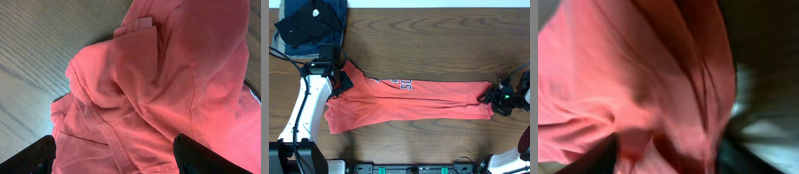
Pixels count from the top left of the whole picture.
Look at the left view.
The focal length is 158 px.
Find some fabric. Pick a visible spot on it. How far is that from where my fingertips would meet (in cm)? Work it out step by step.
Where the fingertips would meet: at (113, 142), depth ≈ 9.5 cm
Fabric: at (152, 82), depth ≈ 16.9 cm
Forward = object depth - fingertip depth = 16.9 - 9.5 = 7.4 cm
Right of the fingertips ≈ 4.2 cm
Down from the fingertips ≈ -3.8 cm
Total distance = sqrt(forward^2 + right^2 + down^2) = sqrt(7.4^2 + 4.2^2 + (-3.8)^2) = 9.3 cm
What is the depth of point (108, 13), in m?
0.183
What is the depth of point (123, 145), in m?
0.196
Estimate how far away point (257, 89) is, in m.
0.188
